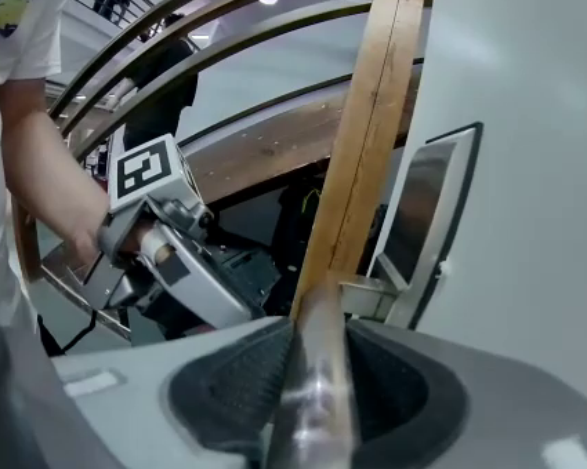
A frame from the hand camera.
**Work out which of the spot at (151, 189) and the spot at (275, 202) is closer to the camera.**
The spot at (151, 189)

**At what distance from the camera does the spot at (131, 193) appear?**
15.1 cm

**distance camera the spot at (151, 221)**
16.5 cm

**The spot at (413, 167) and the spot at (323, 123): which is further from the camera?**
The spot at (323, 123)

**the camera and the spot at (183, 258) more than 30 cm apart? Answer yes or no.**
No

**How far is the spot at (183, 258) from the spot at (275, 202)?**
131.7 cm

